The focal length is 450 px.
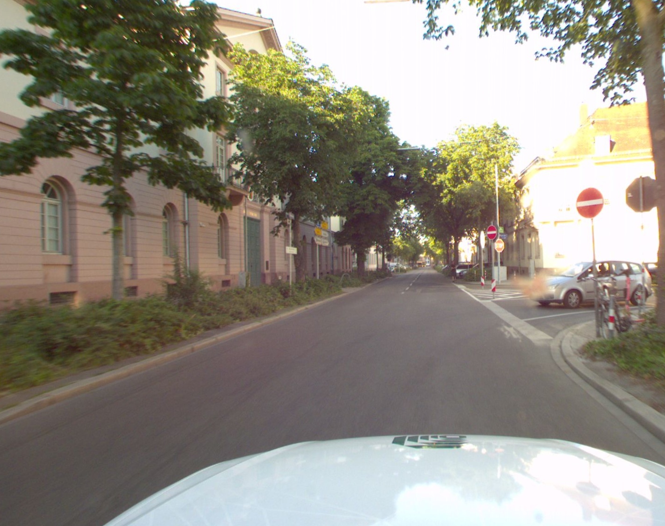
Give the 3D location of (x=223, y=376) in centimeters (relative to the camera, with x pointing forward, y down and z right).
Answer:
(707, 163, -150)

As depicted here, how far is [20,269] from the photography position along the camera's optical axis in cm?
1491

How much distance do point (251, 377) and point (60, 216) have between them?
12.9 metres

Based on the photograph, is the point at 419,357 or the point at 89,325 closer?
the point at 419,357

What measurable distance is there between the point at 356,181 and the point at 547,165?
16099 mm

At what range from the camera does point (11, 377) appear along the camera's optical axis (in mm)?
6754

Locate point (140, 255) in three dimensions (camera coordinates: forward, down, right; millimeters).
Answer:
(20142, -299, -7383)

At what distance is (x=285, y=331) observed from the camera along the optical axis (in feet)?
38.2

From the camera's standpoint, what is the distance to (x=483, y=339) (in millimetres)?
8332

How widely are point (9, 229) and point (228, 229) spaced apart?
12489 mm

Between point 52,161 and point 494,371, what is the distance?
8.20 meters

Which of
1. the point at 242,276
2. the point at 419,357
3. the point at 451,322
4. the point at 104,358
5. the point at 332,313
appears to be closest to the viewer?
the point at 419,357

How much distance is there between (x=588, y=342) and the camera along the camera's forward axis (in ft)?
22.3

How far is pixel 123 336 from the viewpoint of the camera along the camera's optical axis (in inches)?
341

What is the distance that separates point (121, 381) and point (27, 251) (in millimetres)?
9591

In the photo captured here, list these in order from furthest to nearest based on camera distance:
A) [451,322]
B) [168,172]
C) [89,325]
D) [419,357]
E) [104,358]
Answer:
[451,322] > [168,172] > [89,325] > [104,358] > [419,357]

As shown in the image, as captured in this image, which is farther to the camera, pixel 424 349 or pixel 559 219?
pixel 559 219

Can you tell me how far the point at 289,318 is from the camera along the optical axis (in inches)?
589

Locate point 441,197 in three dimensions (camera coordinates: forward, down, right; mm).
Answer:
(42596, -6309, 10694)

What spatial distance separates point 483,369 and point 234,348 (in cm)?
533

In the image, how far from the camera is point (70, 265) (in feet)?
55.4

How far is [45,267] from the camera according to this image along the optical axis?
15.9 meters

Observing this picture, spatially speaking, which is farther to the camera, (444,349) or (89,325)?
(89,325)
